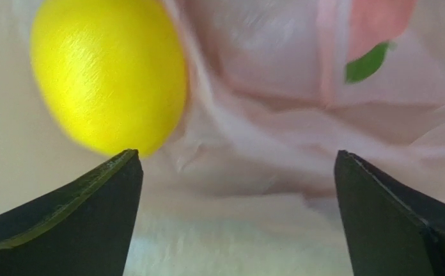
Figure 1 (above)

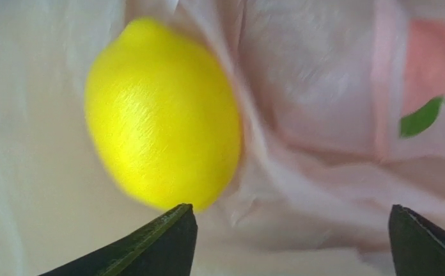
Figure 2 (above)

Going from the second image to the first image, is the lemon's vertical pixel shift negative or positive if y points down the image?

negative

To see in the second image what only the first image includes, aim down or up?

down

